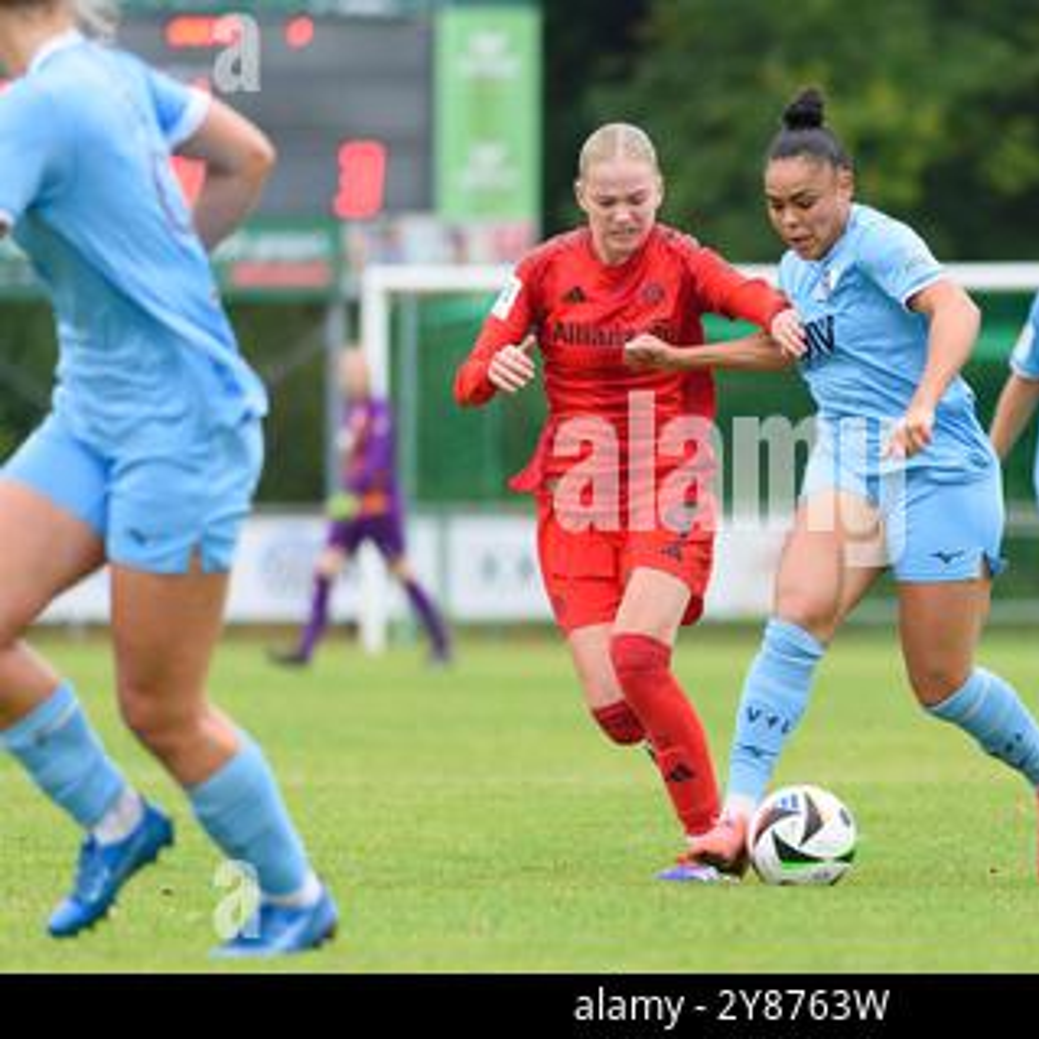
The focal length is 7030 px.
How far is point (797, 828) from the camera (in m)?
18.344
